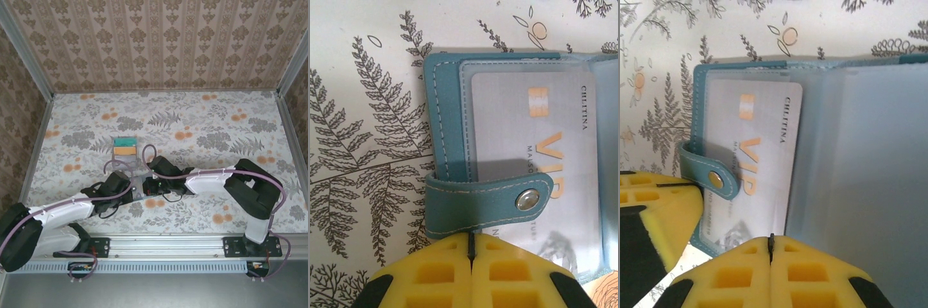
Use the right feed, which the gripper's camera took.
How far is the silver card at [758, 160] from where the fingertips are? Report lengths in cm.
3.6
